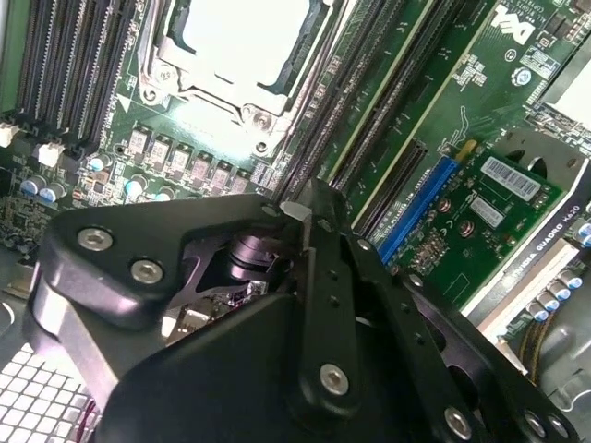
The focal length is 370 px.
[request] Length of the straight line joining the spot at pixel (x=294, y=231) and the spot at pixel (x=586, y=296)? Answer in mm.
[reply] 199 millimetres.
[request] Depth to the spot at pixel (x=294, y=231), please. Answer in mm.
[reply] 124 millimetres.
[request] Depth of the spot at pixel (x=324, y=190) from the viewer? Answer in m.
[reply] 0.157 metres.
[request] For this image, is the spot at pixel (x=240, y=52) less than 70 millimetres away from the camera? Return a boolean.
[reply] False
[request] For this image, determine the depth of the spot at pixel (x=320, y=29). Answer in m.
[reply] 0.152 metres.
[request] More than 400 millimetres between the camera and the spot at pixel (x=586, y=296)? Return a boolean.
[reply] False
